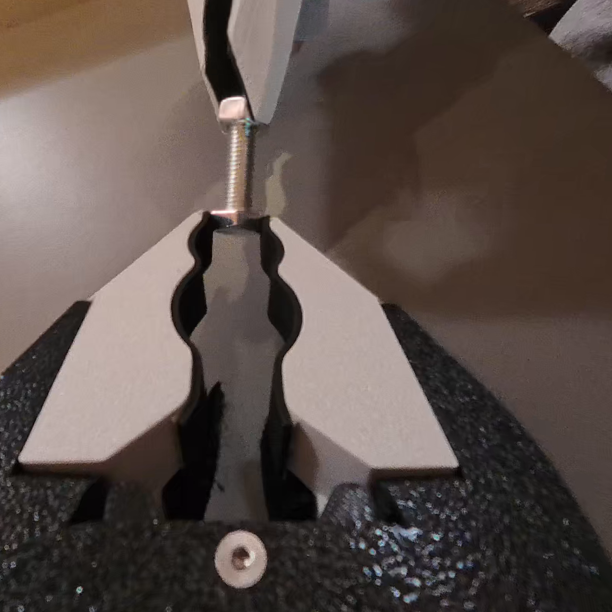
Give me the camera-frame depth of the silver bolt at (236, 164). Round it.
5 in.
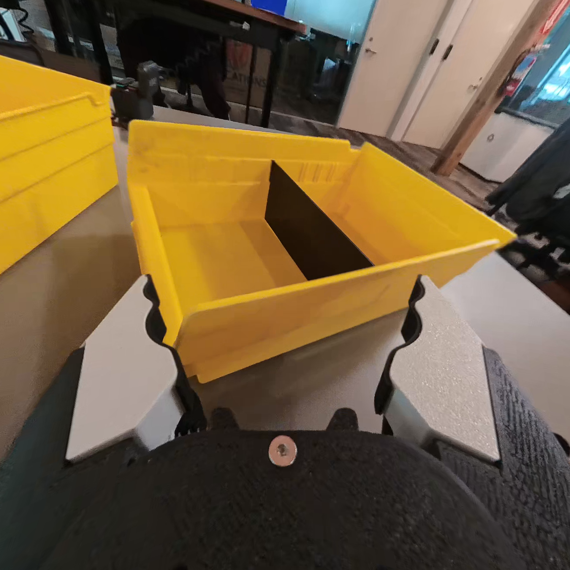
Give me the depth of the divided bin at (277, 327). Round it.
6 in.
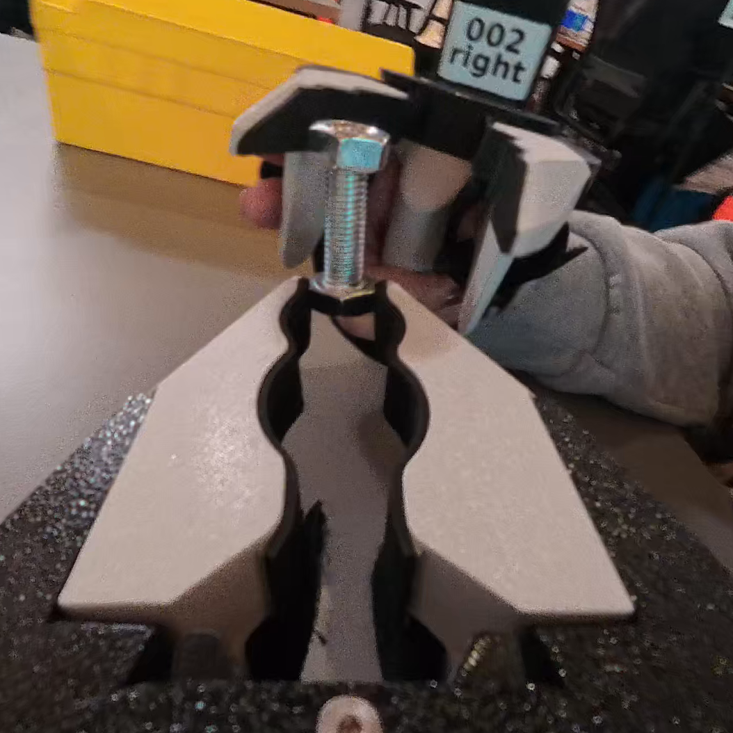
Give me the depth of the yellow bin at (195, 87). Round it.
15 in.
